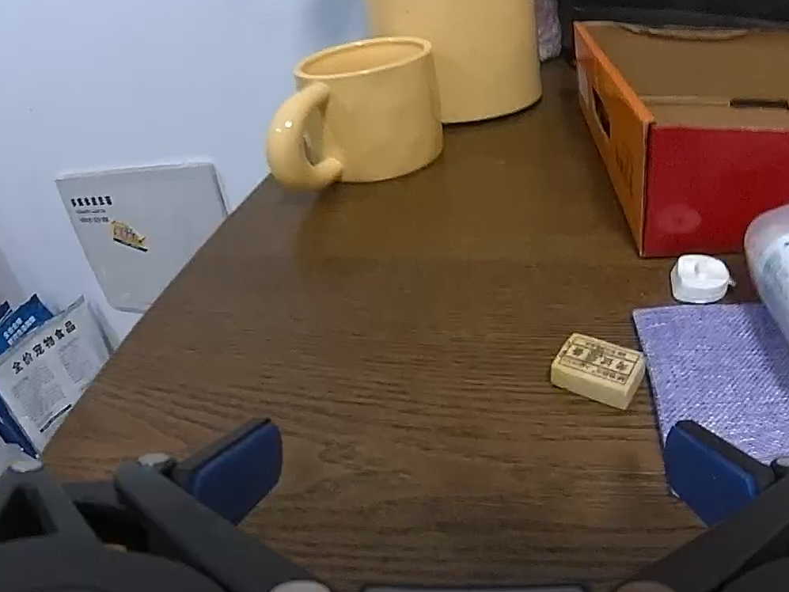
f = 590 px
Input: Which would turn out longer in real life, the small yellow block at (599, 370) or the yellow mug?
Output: The yellow mug.
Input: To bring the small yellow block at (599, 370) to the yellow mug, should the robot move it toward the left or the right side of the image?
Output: Left.
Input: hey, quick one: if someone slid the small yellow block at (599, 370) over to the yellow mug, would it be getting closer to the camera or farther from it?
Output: Farther.
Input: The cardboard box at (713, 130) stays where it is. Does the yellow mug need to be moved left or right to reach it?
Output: Right.
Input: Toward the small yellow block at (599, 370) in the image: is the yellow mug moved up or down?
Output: Down.
